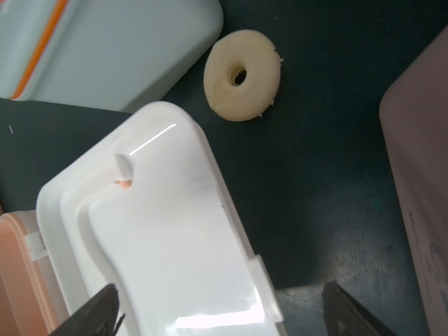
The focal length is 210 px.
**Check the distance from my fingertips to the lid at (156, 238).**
roughly 6.5cm

